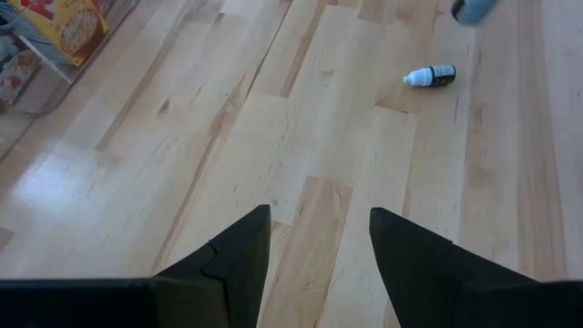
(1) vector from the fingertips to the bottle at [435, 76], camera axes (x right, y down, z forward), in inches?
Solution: [5.1, -4.3, 7.0]
